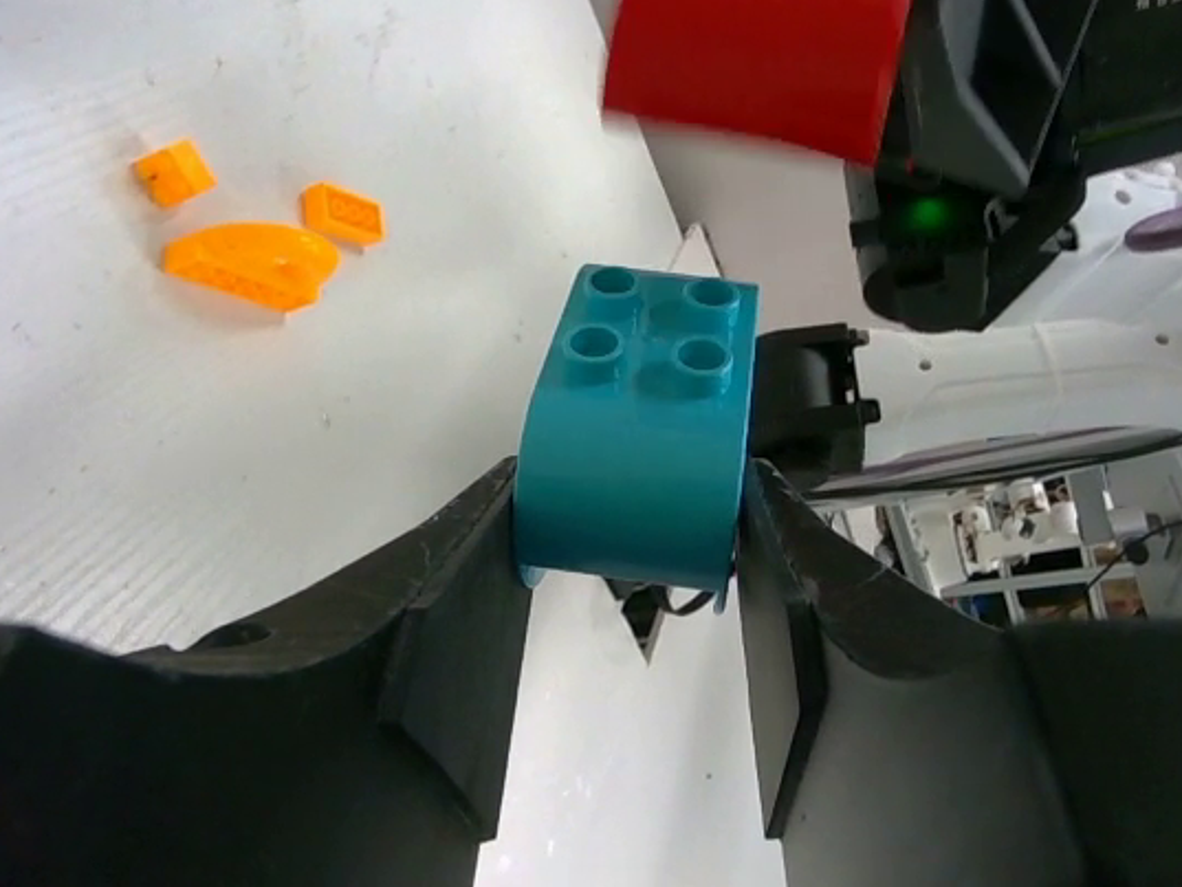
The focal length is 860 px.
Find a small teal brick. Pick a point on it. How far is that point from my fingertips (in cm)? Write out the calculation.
Where the fingertips would meet: at (646, 476), depth ≈ 14.9 cm
Small teal brick: at (628, 480), depth ≈ 12.7 cm
Forward = object depth − fingertip depth = 12.7 − 14.9 = -2.2 cm
Right of the fingertips ≈ -0.2 cm
Down from the fingertips ≈ -0.2 cm
Distance = √(forward² + right² + down²) = √((-2.2)² + (-0.2)² + (-0.2)²) = 2.2 cm
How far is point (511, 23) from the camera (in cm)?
52.0
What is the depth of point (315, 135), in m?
0.34
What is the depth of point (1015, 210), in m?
0.31
